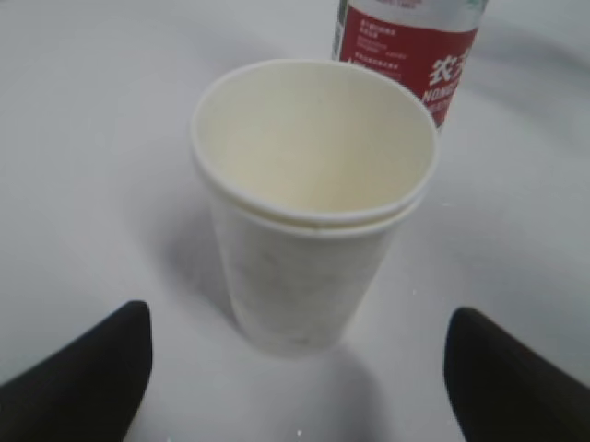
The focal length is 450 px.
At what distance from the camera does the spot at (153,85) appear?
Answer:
290 mm
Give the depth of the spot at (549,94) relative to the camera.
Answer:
306 mm
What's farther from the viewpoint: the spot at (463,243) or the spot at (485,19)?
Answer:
The spot at (485,19)
